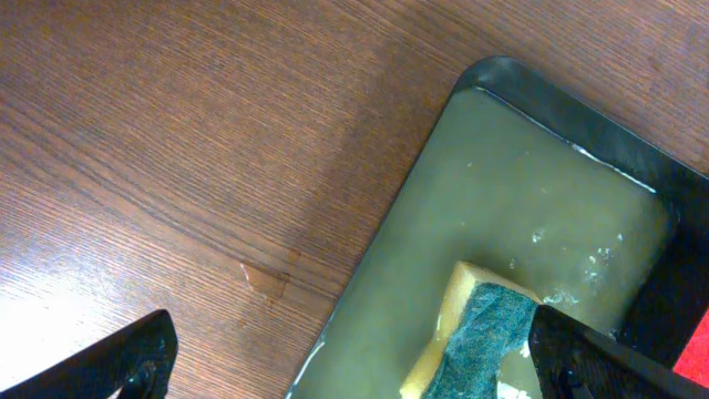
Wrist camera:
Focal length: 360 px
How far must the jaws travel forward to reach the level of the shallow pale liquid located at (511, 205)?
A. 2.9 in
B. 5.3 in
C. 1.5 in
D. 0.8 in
B
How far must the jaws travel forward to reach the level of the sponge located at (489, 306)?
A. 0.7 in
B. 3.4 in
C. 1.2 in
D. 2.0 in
B
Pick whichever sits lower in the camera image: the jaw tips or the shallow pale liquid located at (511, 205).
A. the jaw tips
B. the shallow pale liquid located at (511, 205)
A
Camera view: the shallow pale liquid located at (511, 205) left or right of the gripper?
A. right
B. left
A
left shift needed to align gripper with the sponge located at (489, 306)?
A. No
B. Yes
A
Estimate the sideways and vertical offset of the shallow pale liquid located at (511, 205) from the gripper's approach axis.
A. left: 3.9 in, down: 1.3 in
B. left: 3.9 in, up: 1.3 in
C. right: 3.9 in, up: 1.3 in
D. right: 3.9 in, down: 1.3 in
D
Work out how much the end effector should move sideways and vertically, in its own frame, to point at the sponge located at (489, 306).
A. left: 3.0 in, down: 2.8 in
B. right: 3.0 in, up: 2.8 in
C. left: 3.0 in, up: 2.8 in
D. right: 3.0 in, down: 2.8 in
D
